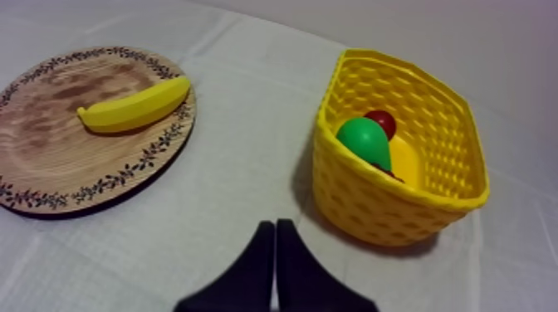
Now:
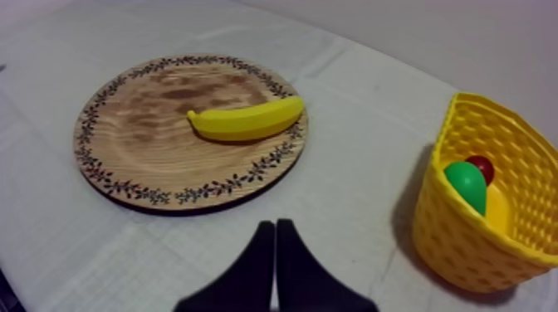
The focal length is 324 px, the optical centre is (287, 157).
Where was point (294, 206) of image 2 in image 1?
[189, 187]
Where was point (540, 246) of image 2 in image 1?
[454, 192]
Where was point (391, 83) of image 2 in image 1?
[282, 50]
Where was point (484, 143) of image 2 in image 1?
[382, 96]
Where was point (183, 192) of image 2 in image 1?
[79, 191]
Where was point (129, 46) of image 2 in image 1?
[20, 51]
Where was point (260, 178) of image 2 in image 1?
[151, 164]
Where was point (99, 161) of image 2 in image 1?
[0, 175]
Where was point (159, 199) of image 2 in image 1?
[57, 203]
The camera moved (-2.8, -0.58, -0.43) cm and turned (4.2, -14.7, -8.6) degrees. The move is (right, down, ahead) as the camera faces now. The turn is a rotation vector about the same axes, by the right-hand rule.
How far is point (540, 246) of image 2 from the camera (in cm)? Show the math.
Match in image 1: (454, 192)
Lens distortion: too large to triangulate
Estimated depth ≈ 25.5 cm
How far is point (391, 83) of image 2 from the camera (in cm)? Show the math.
Match in image 1: (282, 50)
Lens distortion: too large to triangulate
Estimated depth ≈ 52.6 cm
